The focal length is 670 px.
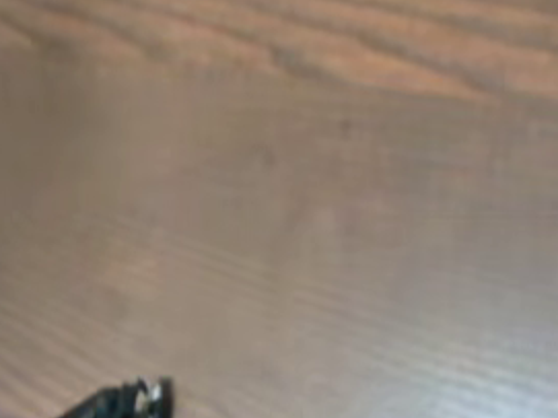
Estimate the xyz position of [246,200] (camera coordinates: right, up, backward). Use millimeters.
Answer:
(-12, 4, -289)

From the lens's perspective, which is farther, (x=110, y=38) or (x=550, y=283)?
(x=110, y=38)

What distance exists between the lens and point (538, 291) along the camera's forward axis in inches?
8.19

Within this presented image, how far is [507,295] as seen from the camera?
0.21 metres

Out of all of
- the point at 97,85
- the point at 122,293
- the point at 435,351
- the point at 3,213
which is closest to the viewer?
the point at 435,351

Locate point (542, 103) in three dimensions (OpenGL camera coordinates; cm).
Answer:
(9.0, 3.6, -21.6)

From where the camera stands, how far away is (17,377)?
0.36 meters

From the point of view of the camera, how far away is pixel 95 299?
0.34m

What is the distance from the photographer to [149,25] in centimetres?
34.4

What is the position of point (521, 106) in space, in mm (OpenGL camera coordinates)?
(84, 36, -221)

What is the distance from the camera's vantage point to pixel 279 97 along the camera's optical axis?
28.8 cm

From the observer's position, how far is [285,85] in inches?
11.27

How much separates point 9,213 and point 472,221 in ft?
0.85

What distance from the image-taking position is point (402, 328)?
23.7 centimetres

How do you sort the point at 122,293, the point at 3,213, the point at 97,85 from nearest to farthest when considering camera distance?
the point at 122,293, the point at 97,85, the point at 3,213

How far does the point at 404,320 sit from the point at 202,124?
0.437 feet

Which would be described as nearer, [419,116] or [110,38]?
[419,116]

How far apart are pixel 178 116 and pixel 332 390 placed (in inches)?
5.75

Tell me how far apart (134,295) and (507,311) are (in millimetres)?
173

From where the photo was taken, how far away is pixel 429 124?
0.794ft

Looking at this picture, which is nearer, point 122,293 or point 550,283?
point 550,283

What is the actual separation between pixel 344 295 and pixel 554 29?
123mm

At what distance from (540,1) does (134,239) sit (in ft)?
0.68
